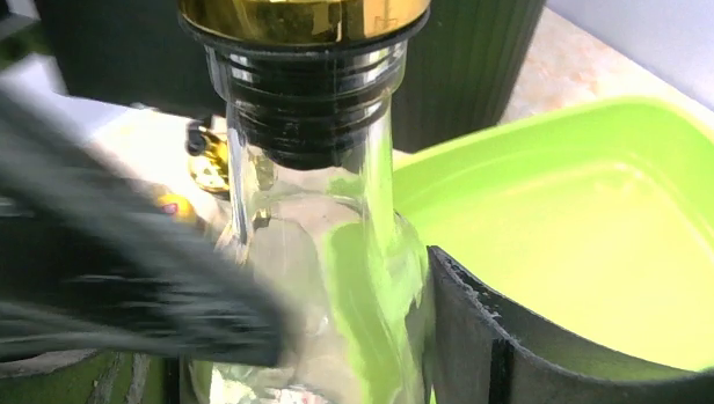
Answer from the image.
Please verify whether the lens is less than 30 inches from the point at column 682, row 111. Yep.
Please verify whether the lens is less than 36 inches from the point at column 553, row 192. Yep.
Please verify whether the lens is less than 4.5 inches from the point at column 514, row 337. Yep.
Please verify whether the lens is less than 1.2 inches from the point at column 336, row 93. Nope.
